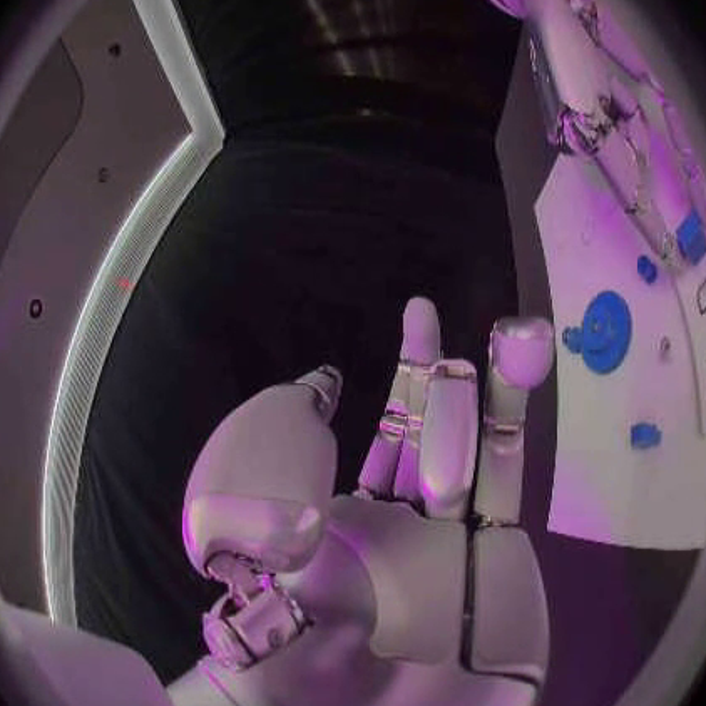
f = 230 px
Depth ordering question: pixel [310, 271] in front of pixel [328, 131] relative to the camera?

Yes

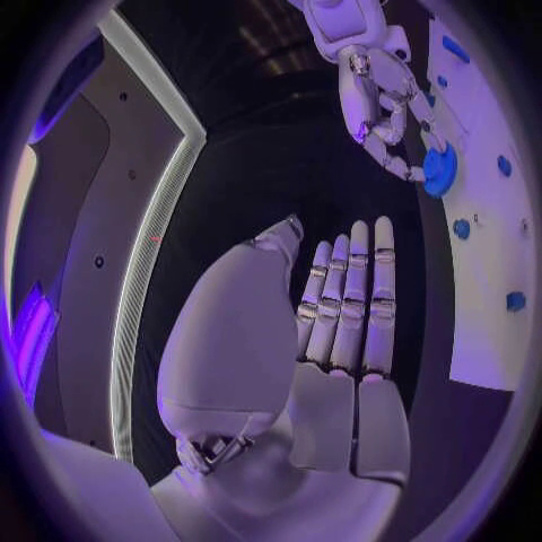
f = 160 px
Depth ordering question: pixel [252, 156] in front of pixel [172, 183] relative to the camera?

Yes

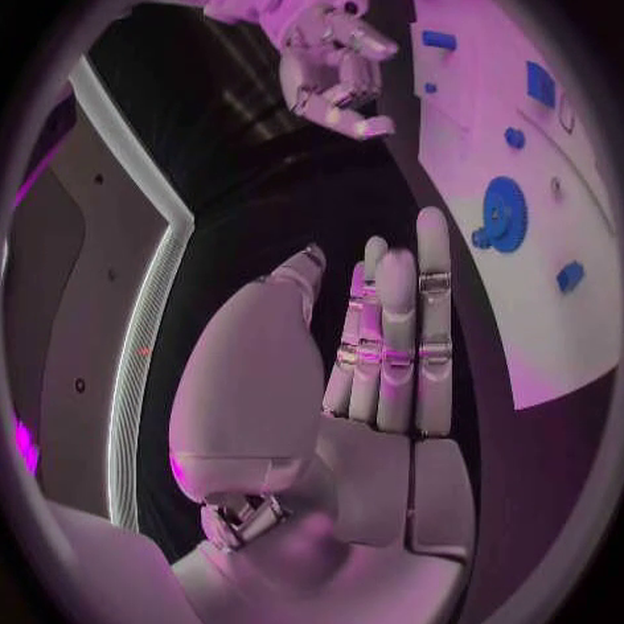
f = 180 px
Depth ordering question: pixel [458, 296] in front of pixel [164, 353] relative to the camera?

Yes

